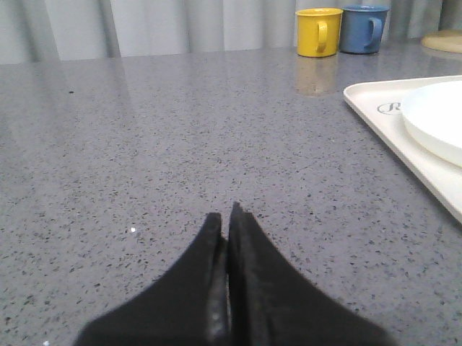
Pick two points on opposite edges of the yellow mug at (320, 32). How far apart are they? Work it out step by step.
Real size ≈ 6.6 cm
Edges: (297, 32), (338, 32)
Size in the image = 338 - 297 = 41 px
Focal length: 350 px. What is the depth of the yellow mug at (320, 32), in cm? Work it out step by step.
Depth = focal length * real size / size in the image = 350 * 6.6 / 41 = 56.3 cm
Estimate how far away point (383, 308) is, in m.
0.164
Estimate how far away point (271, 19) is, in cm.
67.7
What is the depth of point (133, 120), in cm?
39.2
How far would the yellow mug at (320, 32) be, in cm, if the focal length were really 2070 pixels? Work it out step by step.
Depth = focal length * real size / size in the image = 2070 * 6.6 / 41 = 333.2 cm
